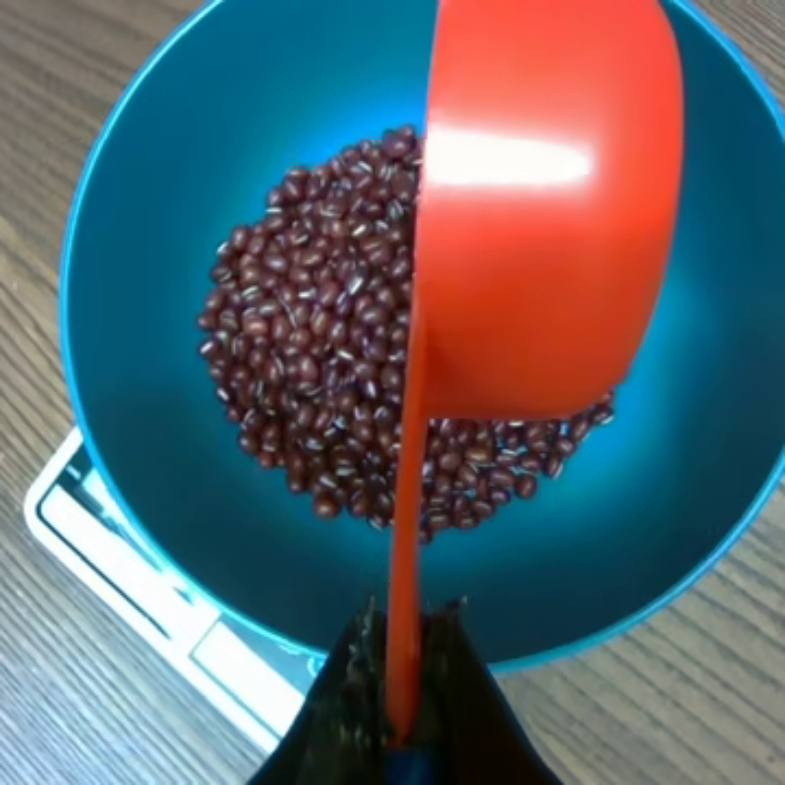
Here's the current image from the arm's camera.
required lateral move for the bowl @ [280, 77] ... left
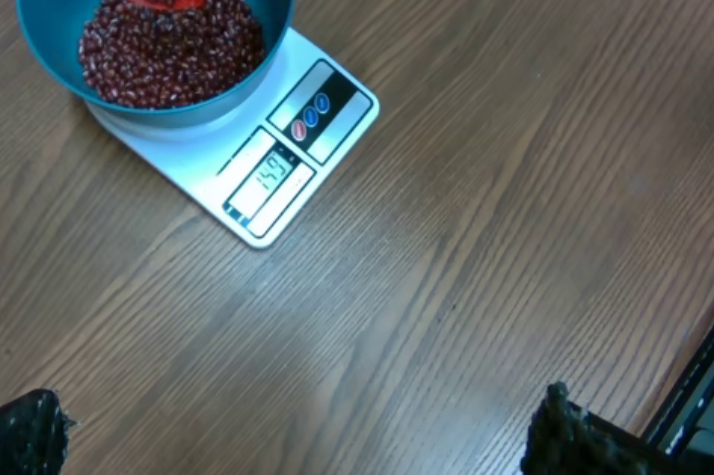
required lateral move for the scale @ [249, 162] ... left
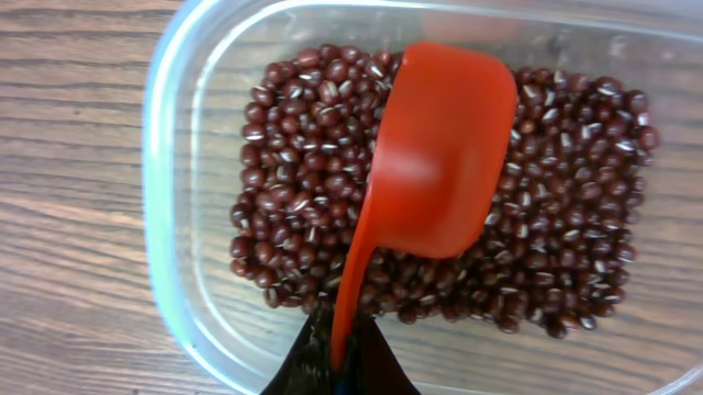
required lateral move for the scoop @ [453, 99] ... right
